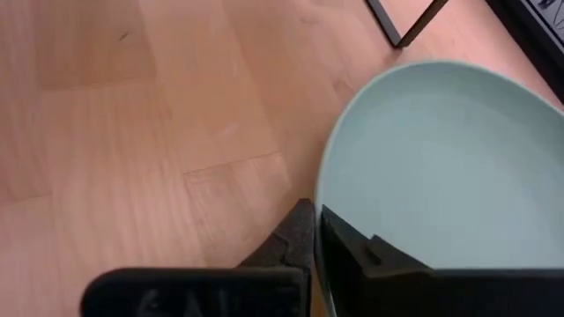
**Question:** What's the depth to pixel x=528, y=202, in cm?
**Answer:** 15.8 cm.

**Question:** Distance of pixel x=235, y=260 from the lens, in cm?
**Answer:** 11.0 cm.

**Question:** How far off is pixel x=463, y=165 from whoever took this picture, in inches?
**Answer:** 6.1 in.

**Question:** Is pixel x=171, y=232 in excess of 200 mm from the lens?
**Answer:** Nope.

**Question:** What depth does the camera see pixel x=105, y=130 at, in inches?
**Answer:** 4.6 in.

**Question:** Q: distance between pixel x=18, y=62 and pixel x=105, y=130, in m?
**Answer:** 0.047 m.

